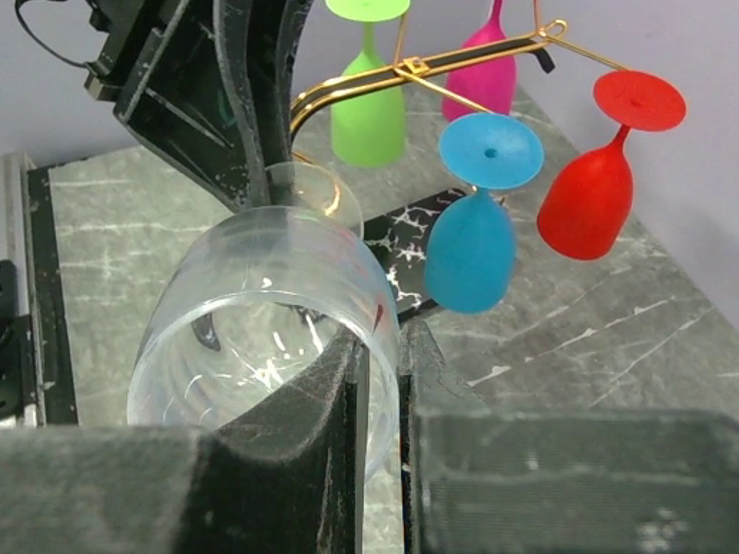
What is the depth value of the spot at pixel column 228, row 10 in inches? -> 9.4
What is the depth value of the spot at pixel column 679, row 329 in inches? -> 24.8
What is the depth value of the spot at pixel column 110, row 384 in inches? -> 23.9
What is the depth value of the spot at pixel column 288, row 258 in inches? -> 6.4
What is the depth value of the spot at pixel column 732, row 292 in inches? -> 24.5
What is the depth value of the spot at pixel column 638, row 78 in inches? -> 17.6
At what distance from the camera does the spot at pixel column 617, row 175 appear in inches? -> 19.0
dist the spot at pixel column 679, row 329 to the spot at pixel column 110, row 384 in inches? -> 24.8
